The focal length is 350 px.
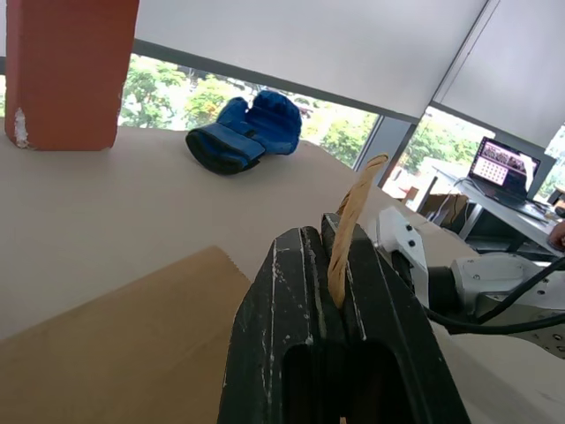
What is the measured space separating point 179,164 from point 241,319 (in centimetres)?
52.5

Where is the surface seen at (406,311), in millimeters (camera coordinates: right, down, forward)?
(22, 17, 61)

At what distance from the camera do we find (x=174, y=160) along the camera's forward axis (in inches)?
22.12

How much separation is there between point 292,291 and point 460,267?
28.6 cm

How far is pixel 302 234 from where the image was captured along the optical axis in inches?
3.19

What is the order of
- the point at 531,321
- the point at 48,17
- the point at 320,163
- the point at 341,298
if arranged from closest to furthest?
1. the point at 341,298
2. the point at 531,321
3. the point at 48,17
4. the point at 320,163

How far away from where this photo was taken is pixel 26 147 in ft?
1.435

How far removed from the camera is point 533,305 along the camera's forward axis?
266 millimetres

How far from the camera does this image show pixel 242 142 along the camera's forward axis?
60.5 cm

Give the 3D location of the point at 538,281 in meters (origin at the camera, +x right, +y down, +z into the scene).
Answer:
(0.201, 0.054, 0.270)

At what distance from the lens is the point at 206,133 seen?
593mm

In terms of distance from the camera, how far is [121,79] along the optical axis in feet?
1.564

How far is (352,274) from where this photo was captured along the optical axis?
0.214 feet

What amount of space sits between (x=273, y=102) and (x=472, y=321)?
559mm

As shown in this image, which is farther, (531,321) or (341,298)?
(531,321)

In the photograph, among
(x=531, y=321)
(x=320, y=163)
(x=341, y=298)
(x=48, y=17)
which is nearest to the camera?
(x=341, y=298)

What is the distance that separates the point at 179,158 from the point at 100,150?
0.390ft

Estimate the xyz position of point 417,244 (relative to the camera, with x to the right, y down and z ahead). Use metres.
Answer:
(0.111, 0.026, 0.286)

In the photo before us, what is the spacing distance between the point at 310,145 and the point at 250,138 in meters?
0.307

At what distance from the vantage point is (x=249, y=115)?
2.474ft

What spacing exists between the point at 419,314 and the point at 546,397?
46.1 cm

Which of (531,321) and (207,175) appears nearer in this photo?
(531,321)

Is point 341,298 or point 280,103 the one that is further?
point 280,103
